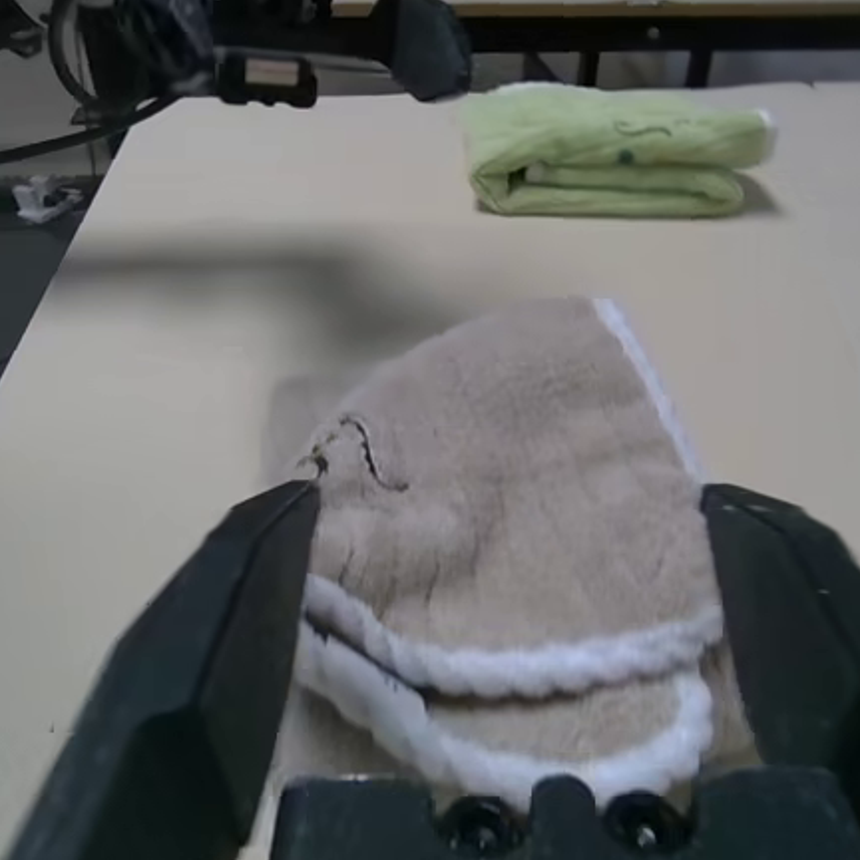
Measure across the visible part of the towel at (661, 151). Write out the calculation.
Actual span ≈ 17.8 cm
Edges: (465, 148), (768, 153)
Apparent span = sqrt((768 - 465)^2 + (153 - 148)^2) = 303 px
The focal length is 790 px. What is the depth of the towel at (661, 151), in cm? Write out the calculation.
Depth = focal length * actual span / apparent span = 790 * 17.8 / 303 = 46.4 cm
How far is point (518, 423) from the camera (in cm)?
22.8
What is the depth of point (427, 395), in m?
0.234
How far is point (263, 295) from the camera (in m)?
0.407
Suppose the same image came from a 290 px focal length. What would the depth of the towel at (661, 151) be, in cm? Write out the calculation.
Depth = focal length * actual span / apparent span = 290 * 17.8 / 303 = 17.0 cm
